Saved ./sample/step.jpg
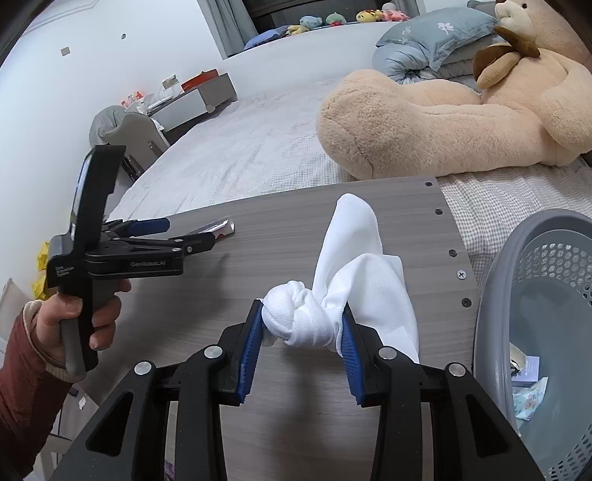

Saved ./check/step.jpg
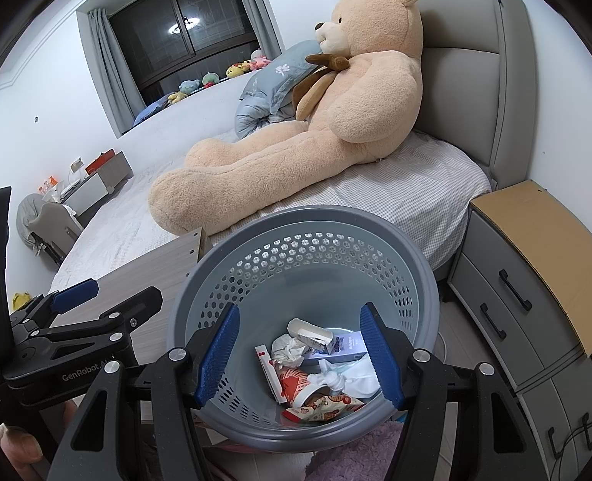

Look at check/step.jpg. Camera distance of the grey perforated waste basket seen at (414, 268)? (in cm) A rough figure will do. around 19 cm
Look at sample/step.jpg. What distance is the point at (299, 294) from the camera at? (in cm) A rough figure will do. around 12 cm
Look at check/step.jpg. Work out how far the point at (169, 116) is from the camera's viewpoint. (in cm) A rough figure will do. around 143 cm
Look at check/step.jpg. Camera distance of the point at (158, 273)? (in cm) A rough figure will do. around 33 cm
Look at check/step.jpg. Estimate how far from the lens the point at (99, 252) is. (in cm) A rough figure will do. around 73 cm
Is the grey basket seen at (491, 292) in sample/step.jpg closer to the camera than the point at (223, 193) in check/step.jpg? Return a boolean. true
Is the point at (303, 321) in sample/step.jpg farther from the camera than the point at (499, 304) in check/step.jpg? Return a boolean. false
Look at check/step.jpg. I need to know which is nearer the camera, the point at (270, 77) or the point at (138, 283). the point at (138, 283)
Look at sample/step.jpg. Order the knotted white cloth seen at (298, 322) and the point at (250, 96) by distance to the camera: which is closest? the knotted white cloth seen at (298, 322)
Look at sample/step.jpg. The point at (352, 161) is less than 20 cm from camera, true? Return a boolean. false
